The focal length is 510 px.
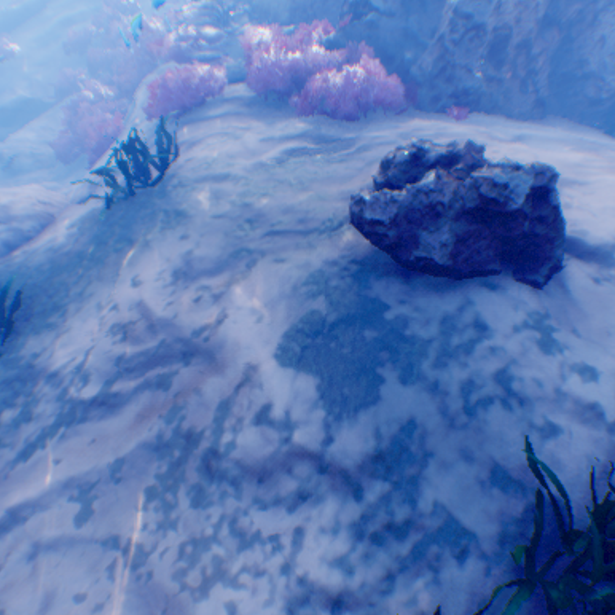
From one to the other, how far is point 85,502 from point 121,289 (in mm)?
2515

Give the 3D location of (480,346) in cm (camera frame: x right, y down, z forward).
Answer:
(159, 37, 465)

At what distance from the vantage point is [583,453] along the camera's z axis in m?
4.25

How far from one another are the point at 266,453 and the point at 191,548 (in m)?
1.00

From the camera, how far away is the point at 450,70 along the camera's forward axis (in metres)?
9.01

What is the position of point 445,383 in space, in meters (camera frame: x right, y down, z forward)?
(1.23, 0.68, 4.47)

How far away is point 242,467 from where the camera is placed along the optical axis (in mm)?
4406

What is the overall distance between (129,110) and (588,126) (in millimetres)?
10833

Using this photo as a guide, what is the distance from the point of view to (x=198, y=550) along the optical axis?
13.6ft

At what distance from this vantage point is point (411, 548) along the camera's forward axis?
12.9 feet

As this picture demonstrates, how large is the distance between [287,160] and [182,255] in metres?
2.32

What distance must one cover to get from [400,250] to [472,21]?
18.8ft

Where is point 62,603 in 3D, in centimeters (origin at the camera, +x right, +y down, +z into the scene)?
(-207, 251, 416)

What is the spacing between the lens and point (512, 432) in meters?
4.31

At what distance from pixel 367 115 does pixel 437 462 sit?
6.47m

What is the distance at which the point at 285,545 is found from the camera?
4.05 m

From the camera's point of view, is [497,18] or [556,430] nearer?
[556,430]

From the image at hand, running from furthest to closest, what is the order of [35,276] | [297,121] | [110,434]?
[297,121] → [35,276] → [110,434]

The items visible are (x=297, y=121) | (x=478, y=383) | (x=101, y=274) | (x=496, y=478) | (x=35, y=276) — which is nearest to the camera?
(x=496, y=478)

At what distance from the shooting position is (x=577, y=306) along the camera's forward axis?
4.95 m

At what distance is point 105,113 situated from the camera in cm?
1418

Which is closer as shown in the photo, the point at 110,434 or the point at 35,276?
the point at 110,434

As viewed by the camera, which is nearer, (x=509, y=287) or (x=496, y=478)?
(x=496, y=478)
